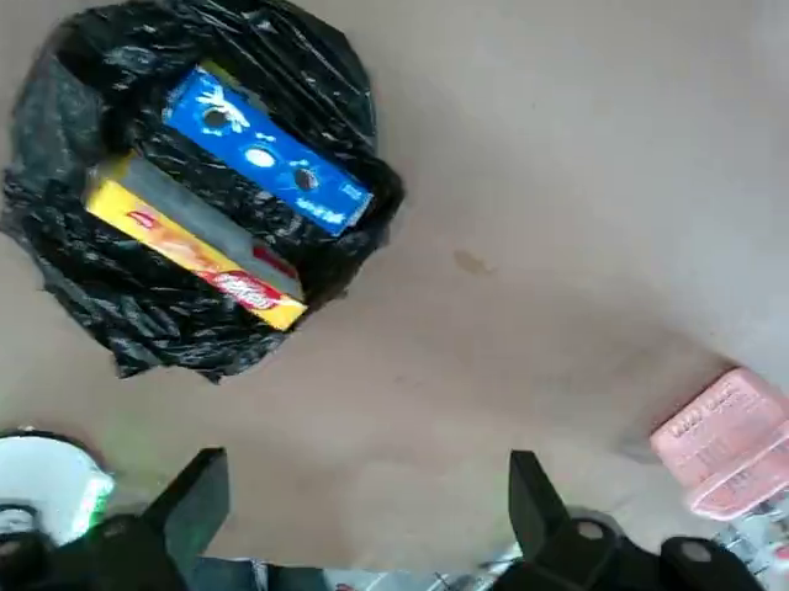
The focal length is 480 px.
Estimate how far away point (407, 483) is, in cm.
86.3
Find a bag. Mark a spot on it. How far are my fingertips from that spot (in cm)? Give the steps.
Where the fingertips would meet: pixel (371, 457), depth ≈ 15.6 cm
Bag: pixel (196, 185), depth ≈ 46.2 cm
Ahead = object depth − fingertip depth = 46.2 − 15.6 = 30.6 cm
Right of the fingertips ≈ -18.6 cm
Down from the fingertips ≈ -16.4 cm
Total distance = √(ahead² + right² + down²) = √(30.6² + (-18.6)² + (-16.4)²) = 39.4 cm
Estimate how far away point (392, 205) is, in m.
0.468
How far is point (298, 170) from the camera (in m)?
0.418
